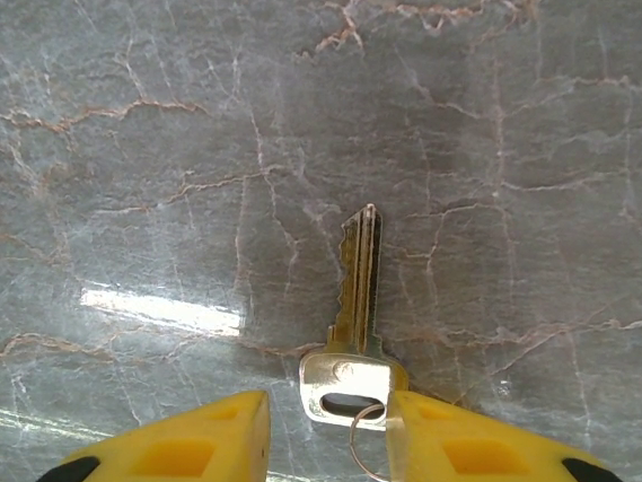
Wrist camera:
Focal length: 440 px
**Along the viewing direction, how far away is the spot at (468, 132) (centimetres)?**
About 8.2 centimetres.

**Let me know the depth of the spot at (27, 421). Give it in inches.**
About 4.7 inches.

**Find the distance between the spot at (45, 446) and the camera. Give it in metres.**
About 0.121 metres.

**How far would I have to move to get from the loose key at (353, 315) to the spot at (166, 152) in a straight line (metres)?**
About 0.052 metres.

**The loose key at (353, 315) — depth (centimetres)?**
About 9.6 centimetres.

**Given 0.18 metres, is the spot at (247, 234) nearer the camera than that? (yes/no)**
Yes.

